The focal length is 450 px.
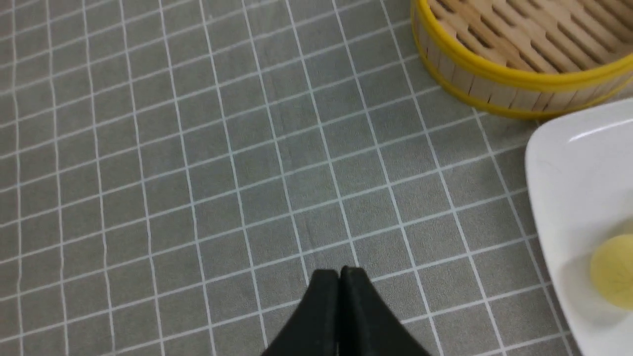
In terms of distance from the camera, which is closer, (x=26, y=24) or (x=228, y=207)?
(x=228, y=207)

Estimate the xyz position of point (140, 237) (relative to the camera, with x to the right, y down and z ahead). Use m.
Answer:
(-0.182, 0.055, 0.457)

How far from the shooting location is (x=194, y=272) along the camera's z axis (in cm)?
43.6

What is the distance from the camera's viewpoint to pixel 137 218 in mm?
464

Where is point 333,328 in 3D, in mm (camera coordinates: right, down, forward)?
(3, 28, 87)

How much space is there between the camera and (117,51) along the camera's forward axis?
0.532m

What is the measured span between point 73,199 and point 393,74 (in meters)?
0.366

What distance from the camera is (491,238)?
0.398m

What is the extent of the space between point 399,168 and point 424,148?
32 millimetres

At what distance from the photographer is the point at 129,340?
42.7 cm

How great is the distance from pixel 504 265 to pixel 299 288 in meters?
0.183

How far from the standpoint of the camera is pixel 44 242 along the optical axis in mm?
474

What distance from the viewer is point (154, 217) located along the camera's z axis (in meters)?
0.461

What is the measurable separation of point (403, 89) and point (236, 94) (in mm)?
178

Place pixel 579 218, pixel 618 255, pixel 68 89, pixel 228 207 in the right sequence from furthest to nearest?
pixel 68 89
pixel 228 207
pixel 579 218
pixel 618 255

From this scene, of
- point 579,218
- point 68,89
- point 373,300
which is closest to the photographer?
point 373,300

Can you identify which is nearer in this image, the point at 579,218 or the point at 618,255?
the point at 618,255

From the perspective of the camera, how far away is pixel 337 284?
0.103 metres

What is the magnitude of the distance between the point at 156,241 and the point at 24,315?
153 millimetres

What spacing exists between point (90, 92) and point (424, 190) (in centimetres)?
39.5

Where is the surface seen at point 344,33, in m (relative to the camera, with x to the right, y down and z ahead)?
(0.028, -0.163, 0.486)

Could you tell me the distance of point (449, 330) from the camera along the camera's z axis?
0.382 meters

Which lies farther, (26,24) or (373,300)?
(26,24)
